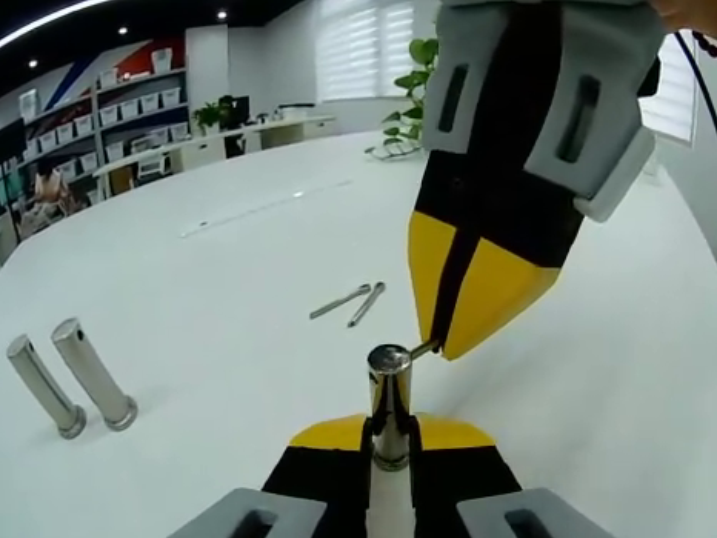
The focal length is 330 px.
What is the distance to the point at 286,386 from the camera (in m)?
0.167

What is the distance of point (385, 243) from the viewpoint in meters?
0.315

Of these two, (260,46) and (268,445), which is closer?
(268,445)

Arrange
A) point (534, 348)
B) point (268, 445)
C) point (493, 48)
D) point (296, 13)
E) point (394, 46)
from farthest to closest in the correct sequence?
1. point (296, 13)
2. point (394, 46)
3. point (534, 348)
4. point (268, 445)
5. point (493, 48)

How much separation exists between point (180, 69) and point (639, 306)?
217.82 inches

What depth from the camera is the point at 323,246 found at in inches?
12.50

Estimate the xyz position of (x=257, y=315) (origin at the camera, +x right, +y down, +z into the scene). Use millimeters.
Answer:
(-73, 33, 225)

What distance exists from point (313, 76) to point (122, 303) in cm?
446.7

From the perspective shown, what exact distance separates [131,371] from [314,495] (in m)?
0.186

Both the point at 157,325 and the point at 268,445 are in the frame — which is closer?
the point at 268,445

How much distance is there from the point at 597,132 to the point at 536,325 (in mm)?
163

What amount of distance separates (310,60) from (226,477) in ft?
15.581

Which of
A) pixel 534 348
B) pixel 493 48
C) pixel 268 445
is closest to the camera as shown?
pixel 493 48

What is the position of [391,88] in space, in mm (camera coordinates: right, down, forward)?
(308, -1860, 2964)

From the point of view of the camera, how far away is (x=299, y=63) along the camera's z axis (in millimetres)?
3973

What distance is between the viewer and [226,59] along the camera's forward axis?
13.662 ft

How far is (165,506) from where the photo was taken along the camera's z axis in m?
0.099

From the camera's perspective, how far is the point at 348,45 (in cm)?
318.5

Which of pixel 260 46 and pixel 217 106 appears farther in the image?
pixel 260 46

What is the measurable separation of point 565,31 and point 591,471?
0.173 meters

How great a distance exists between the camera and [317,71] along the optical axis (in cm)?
373.5

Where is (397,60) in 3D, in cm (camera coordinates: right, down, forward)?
(35.4, -210.3, 277.5)

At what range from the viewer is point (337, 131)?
3.751 m
